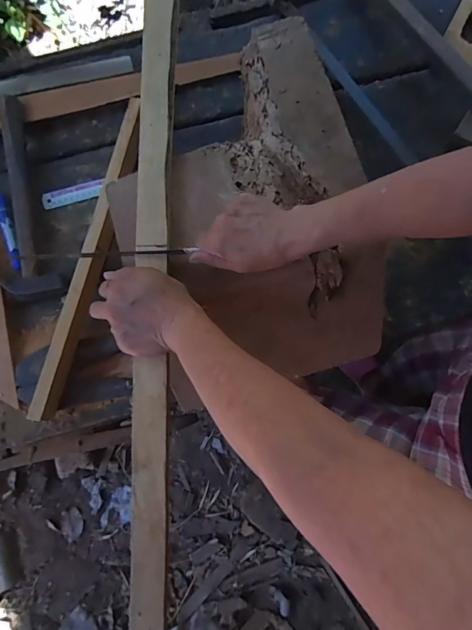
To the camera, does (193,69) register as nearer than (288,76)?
No

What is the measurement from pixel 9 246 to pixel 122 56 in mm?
386

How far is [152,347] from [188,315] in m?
0.063

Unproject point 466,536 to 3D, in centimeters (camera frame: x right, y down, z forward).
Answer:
(9.9, 9.4, 16.5)

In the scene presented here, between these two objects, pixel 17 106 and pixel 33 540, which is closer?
pixel 17 106

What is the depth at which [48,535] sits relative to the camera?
1147 mm

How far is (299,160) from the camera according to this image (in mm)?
472

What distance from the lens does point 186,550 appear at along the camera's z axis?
1.169m

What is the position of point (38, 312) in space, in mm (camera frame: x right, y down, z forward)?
(-319, -6, 623)

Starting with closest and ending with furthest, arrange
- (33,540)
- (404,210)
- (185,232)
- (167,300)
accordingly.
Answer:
(404,210)
(167,300)
(185,232)
(33,540)

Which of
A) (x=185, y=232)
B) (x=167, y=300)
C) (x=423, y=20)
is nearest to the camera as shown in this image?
(x=167, y=300)

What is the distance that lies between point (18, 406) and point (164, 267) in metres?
0.337

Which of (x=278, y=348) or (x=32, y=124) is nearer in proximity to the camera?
(x=278, y=348)

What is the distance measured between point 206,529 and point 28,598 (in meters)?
0.515

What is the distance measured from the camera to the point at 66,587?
3.705 feet

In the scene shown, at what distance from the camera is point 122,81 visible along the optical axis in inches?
25.30

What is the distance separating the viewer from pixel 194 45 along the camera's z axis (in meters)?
0.681

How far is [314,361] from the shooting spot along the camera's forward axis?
56.3cm

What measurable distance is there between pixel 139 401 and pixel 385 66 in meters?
0.701

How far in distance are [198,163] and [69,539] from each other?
1164 mm

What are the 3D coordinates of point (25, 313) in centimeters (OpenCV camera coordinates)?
(-33.9, -0.5, 62.3)

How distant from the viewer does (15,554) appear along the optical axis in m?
1.121

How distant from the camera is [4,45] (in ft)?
4.446
